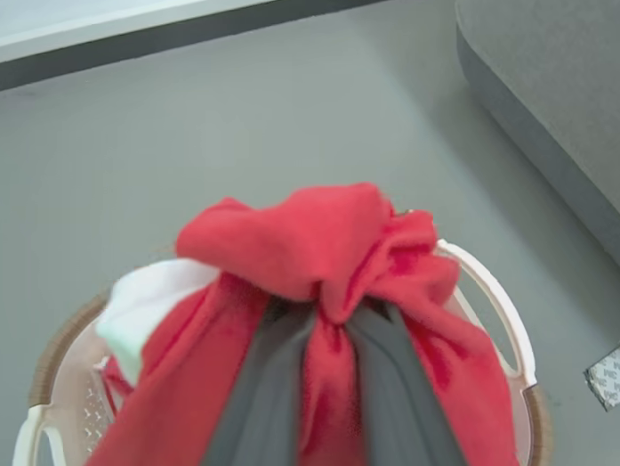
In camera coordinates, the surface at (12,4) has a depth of 508 mm.
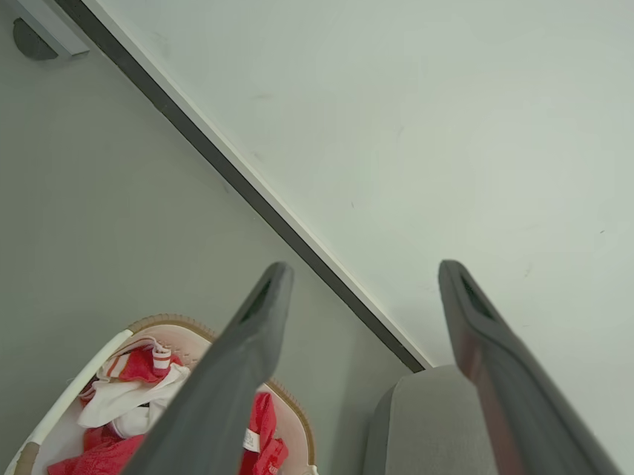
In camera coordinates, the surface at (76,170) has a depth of 584 mm.
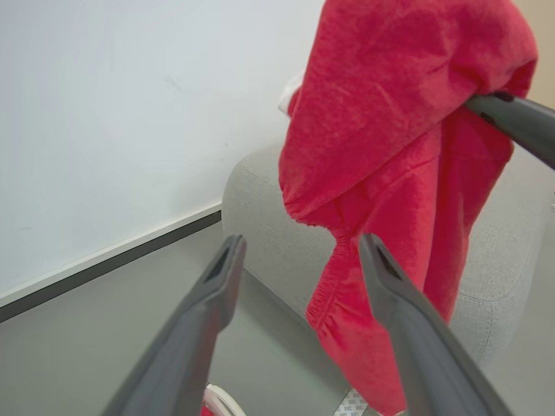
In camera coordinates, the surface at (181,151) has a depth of 749 mm.
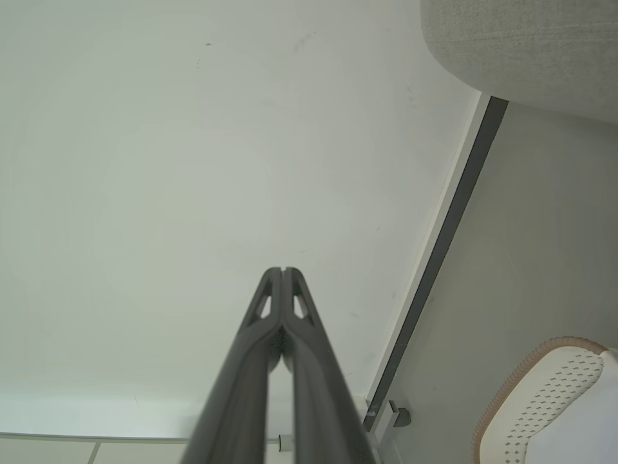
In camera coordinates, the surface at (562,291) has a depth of 521 mm.
